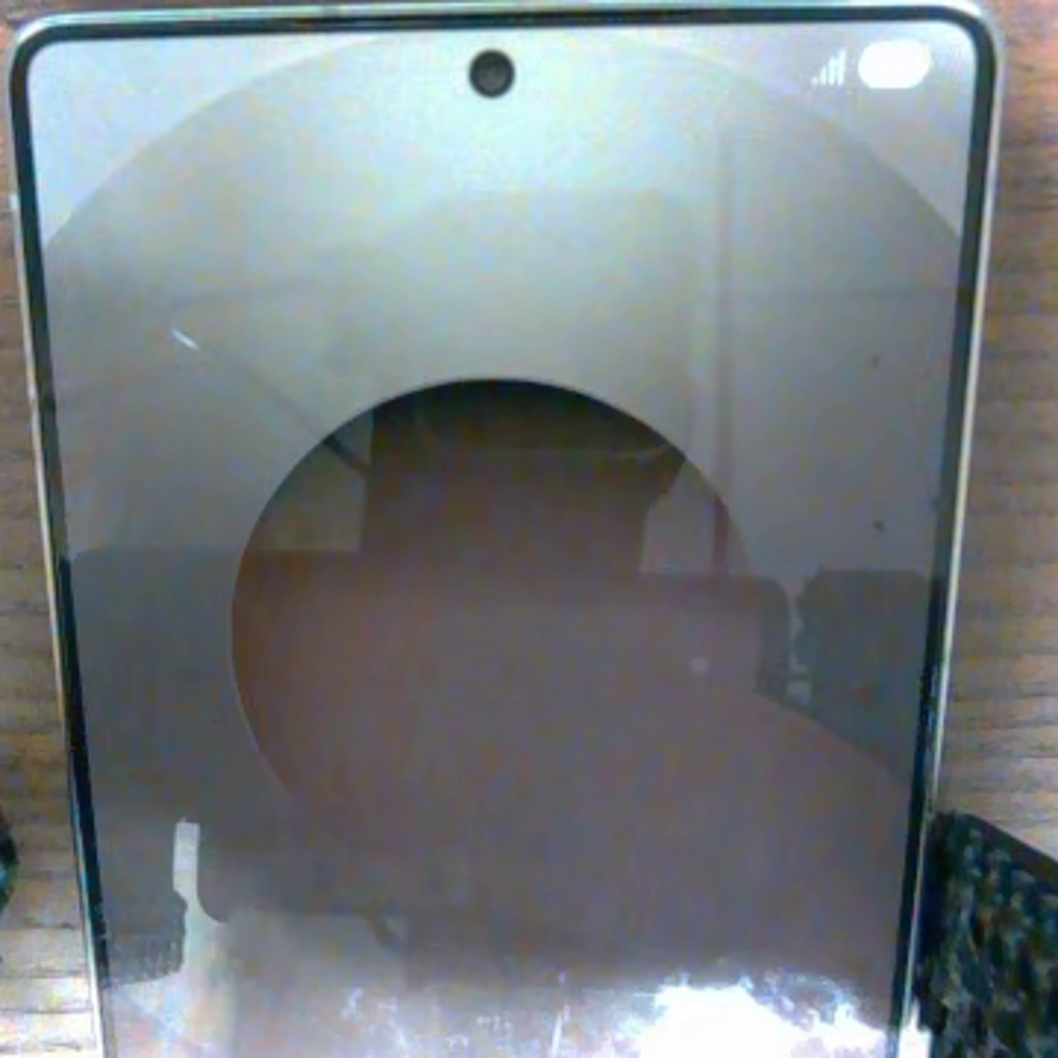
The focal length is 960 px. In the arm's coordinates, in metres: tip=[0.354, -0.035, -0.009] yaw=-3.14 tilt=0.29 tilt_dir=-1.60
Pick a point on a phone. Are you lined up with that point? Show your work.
Phone: pixel (501, 274)
Going straight down, the gripper lands at: (445, 867)
Error right in the picture ≈ 0.004 m
Error up in the picture ≈ 0.057 m
Picture right, in the arm's axes = (cos(yaw), sin(yaw)) = (cos(-3.14), sin(-3.14)) = (-1.000, -0.002)
Picture up, in the arm's axes = (-sin(yaw), cos(yaw)) = (0.002, -1.000)
Move = error right * picture right + error up * picture up = 0.004 * (-1.000, -0.002) + 0.057 * (0.002, -1.000) = (-0.004, -0.057) m
Goal = tip + move = (0.354, -0.035) + (-0.004, -0.057) = (0.350, -0.092) m
Distance to move = sqrt((-0.004)^2 + (-0.057)^2) = 0.057 m
Lined up (within 0.02 m)? 0.057 >= 0.02, so no
